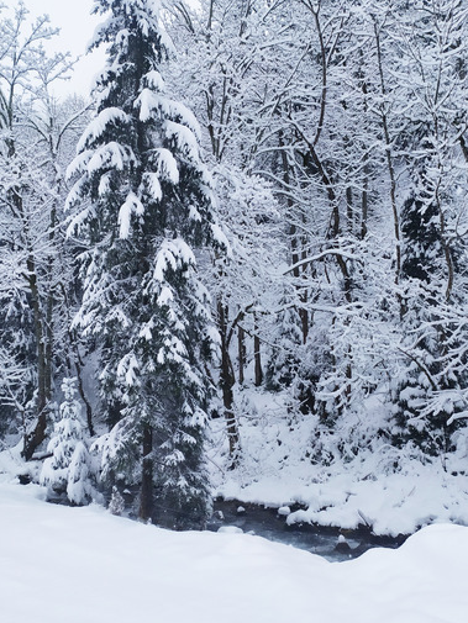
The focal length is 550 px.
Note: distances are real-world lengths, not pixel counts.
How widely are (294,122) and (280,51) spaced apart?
260 cm

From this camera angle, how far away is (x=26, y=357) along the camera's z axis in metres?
21.8

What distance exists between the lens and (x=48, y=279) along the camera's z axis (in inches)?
817

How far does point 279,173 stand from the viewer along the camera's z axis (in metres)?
21.6

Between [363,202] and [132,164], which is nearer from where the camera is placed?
[132,164]

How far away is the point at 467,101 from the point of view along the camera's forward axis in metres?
14.0

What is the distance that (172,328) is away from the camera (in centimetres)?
1104

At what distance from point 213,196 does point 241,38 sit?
6.65m

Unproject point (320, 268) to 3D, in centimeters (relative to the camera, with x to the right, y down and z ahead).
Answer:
(367, -183, 2338)

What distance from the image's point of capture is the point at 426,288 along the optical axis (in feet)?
48.2

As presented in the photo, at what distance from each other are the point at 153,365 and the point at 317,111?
38.3 ft

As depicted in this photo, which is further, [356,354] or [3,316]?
[3,316]

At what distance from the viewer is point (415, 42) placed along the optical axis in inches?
621

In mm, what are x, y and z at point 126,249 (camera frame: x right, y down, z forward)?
(-2272, -1303, 11462)

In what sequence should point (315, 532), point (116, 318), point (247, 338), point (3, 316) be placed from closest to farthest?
point (116, 318) < point (315, 532) < point (3, 316) < point (247, 338)

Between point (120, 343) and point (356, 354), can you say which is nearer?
point (120, 343)

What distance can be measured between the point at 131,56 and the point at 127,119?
5.05ft

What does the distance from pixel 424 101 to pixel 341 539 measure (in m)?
11.0

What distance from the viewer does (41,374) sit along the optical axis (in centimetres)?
1703

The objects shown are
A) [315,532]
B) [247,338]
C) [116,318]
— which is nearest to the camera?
[116,318]

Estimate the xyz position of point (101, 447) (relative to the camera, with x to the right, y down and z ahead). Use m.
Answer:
(-2.80, 2.88, 11.43)

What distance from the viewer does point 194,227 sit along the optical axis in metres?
12.0

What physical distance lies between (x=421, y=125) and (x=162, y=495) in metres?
12.4
